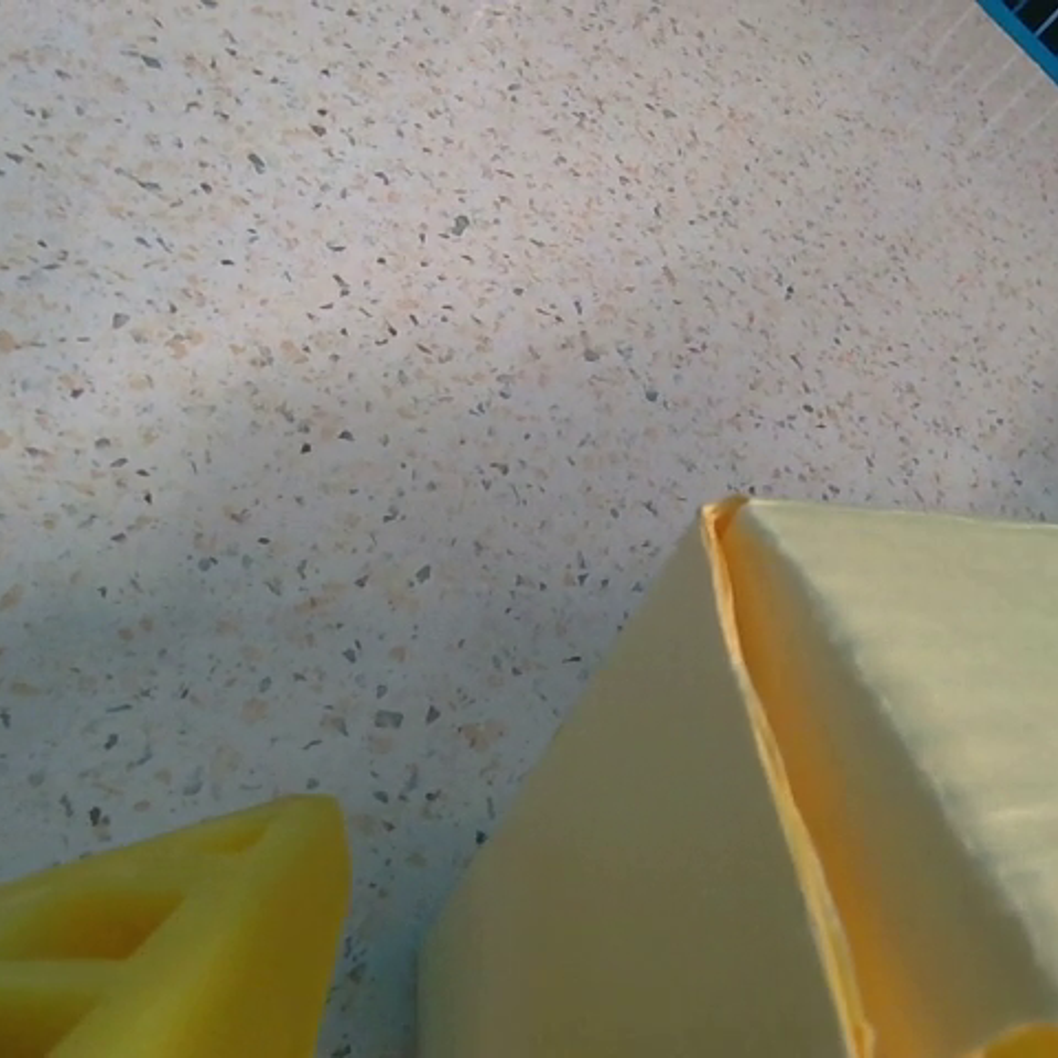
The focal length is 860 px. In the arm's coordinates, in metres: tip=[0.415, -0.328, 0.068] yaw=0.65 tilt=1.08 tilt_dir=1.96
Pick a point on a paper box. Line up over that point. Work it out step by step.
Paper box: pixel (904, 783)
Going straight down, the gripper lands at: (575, 843)
Error right in the picture ≈ -0.005 m (as if seen from straight overhead; perspective puts the point's pixel right of the landing spot)
Error up in the picture ≈ -0.006 m (as if seen from straight overhead; perspective puts the point's pixel above the landing spot)
Picture right, in the arm's axes = (cos(yaw), sin(yaw)) = (cos(0.65), sin(0.65)) = (0.796, 0.605)
Picture up, in the arm's axes = (-sin(yaw), cos(yaw)) = (-0.605, 0.796)
Move = error right × picture right + error up × picture up = -0.005 × (0.796, 0.605) + (-0.006) × (-0.605, 0.796) = (0.000, -0.008) m
Target = tip + move = (0.415, -0.328) + (0.000, -0.008) = (0.415, -0.336) m
Length of the move = √(0.000² + (-0.008)²) = 0.008 m
Already lined up (within 0.02 m)? 0.008 < 0.02, so yes
